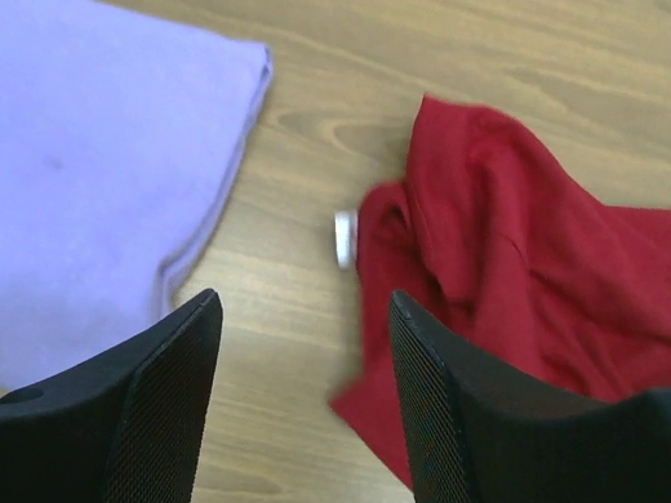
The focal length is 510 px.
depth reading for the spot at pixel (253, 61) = 11.1 inches.
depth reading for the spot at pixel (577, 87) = 13.9 inches.
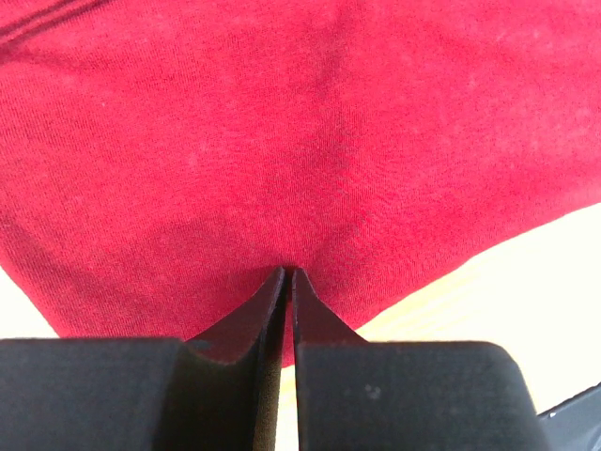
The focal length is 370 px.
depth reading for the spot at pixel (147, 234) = 5.0 inches.
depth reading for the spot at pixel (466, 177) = 6.0 inches.
